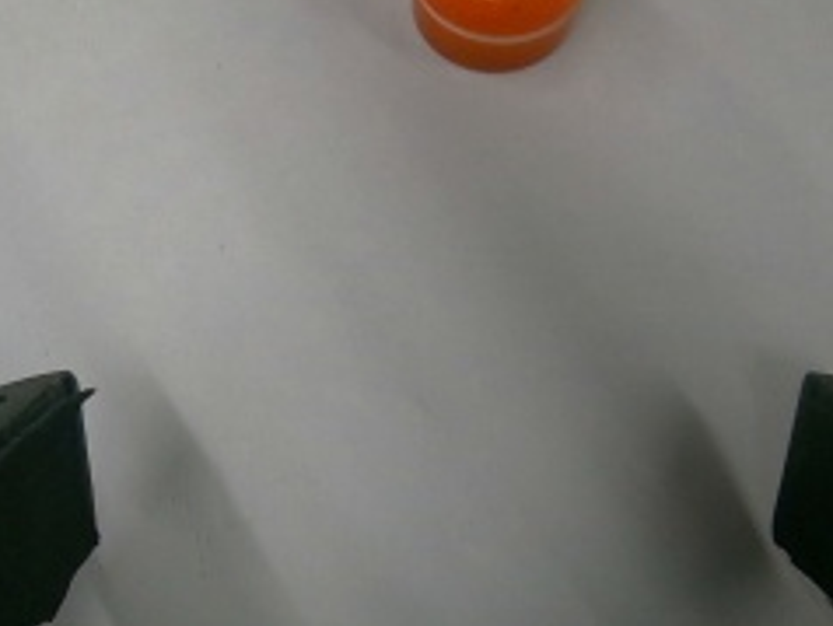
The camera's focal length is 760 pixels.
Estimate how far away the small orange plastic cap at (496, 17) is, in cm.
11.4
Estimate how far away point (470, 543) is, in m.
0.105
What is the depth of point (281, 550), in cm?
10.5
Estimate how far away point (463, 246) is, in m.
0.115
